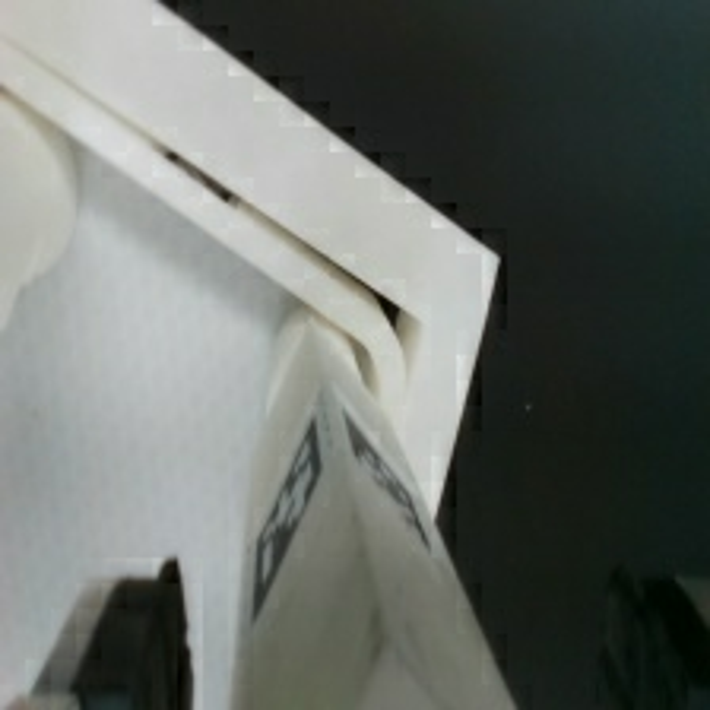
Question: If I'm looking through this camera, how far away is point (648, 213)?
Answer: 20.4 cm

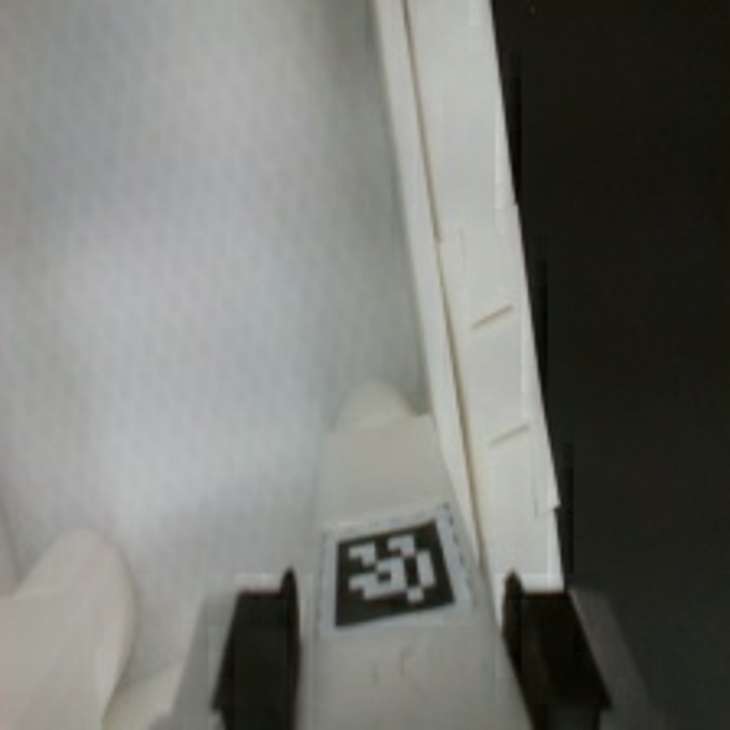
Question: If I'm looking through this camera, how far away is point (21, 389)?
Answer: 16.6 cm

